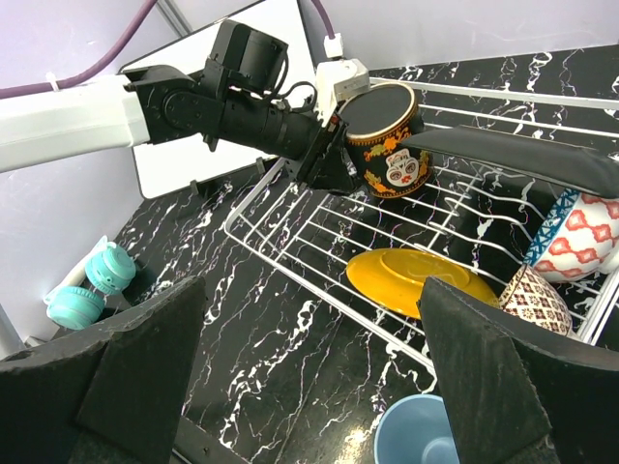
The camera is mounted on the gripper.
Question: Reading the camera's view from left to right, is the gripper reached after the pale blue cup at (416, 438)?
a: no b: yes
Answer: a

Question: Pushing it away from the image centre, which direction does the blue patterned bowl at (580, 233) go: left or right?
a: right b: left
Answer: a

